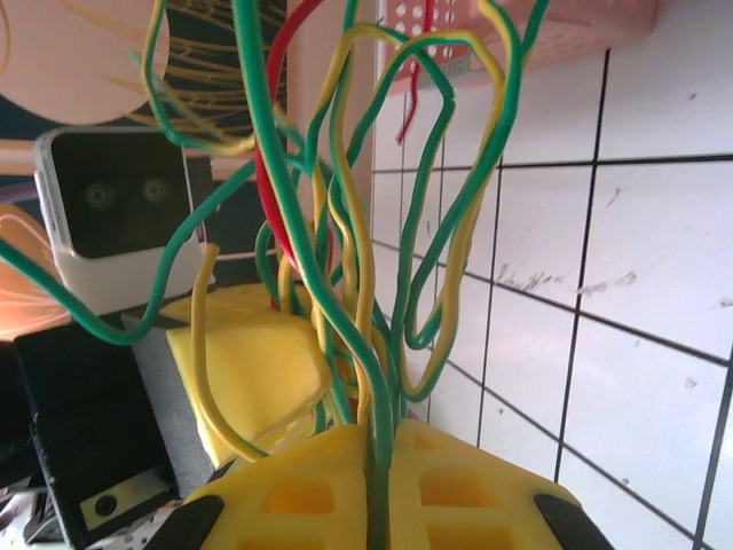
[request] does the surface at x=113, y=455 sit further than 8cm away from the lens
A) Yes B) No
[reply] A
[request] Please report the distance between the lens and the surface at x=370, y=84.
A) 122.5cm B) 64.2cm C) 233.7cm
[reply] B
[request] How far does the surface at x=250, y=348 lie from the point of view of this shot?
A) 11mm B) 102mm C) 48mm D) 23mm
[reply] B
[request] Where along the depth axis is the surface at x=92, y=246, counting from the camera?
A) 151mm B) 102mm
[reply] A
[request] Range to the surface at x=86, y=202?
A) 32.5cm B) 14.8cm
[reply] B
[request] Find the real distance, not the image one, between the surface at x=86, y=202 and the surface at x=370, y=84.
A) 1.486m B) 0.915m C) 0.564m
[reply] C
